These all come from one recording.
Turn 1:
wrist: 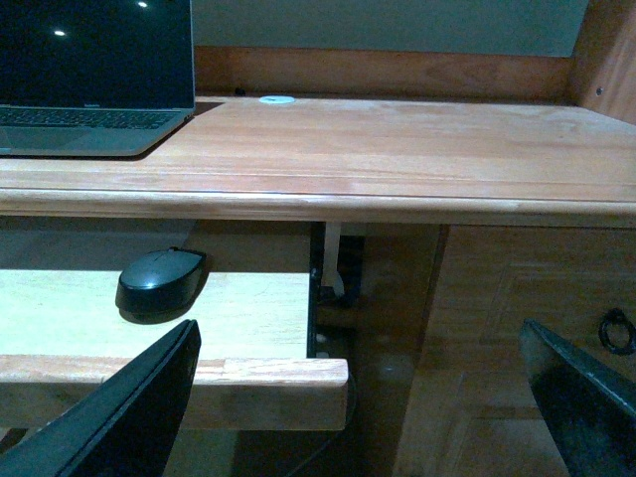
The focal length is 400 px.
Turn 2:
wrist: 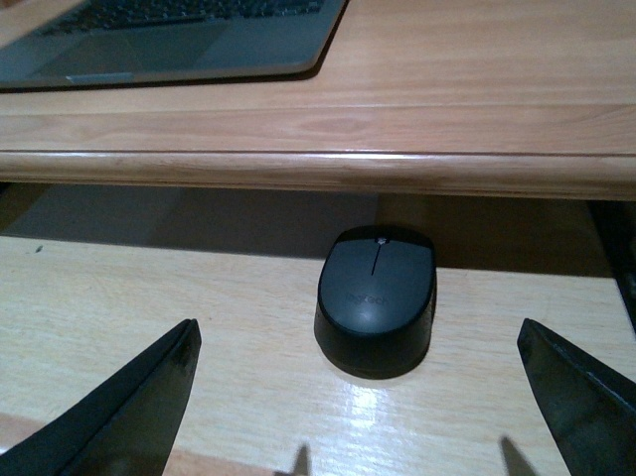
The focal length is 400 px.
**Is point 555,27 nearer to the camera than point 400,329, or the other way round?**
point 400,329

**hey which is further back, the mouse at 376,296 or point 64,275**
point 64,275

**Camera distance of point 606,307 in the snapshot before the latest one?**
40.1 centimeters

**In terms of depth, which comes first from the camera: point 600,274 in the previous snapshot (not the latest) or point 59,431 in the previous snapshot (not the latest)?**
point 59,431 in the previous snapshot (not the latest)

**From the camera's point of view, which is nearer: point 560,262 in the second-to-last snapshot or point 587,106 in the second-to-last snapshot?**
point 560,262 in the second-to-last snapshot

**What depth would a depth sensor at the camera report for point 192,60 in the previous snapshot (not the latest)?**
56.7 centimeters

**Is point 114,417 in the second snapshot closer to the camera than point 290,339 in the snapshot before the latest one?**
yes

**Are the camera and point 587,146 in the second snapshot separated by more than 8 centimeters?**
yes

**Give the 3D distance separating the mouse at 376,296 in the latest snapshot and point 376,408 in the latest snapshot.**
5.2 centimeters

